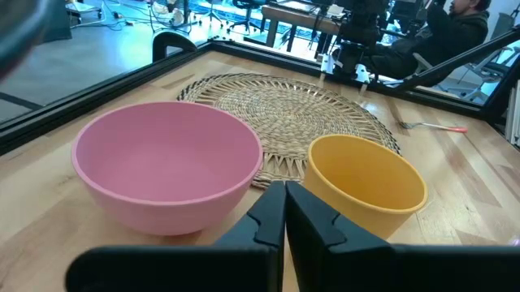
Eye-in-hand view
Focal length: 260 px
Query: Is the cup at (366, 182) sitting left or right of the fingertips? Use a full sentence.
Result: To reach the cup at (366, 182), the hand has to go right.
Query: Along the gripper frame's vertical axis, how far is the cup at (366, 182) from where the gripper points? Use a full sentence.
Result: The up/down offset of the cup at (366, 182) from the tool axis, in the gripper's frame, is 4.7 cm down.
